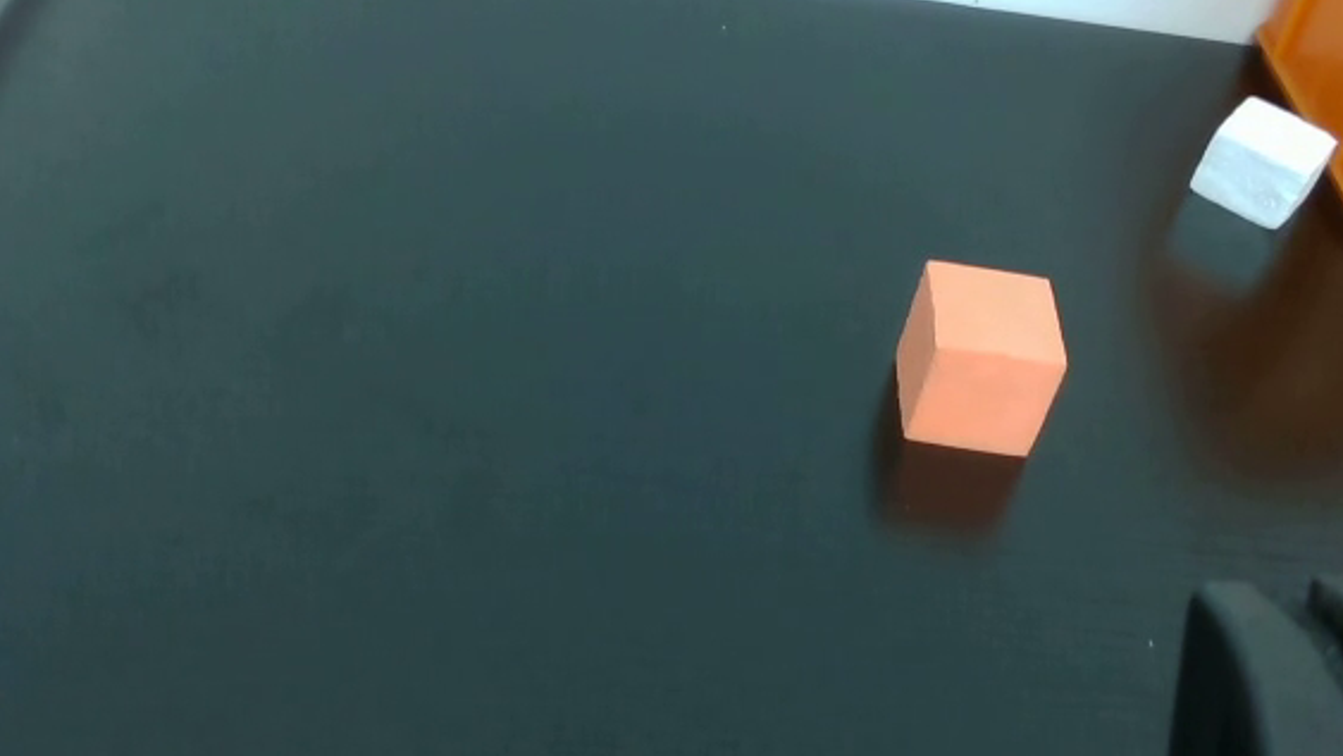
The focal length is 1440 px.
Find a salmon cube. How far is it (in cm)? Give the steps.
Position in the image: (983, 356)
Endpoints: (966, 449), (995, 270)
Apparent size = sqrt((995 - 966)^2 + (449 - 270)^2) = 181 px
Physical size ≈ 5.1 cm
Distance from the camera = focal length * physical size / apparent size = 1440 * 5.1 / 181 = 40.6 cm
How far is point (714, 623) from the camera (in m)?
0.35
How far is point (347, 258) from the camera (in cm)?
42.6
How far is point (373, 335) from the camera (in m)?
0.40
